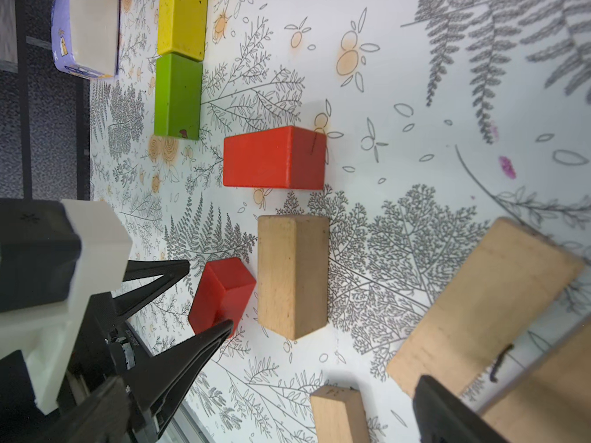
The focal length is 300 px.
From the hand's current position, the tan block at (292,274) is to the right.
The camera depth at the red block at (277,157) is 15.3 cm.
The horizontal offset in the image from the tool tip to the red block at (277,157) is 0.5 cm right.
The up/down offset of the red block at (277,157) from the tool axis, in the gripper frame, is 4.8 cm up.
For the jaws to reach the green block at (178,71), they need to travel 7.5 cm left, 8.5 cm up and 20.8 cm forward.
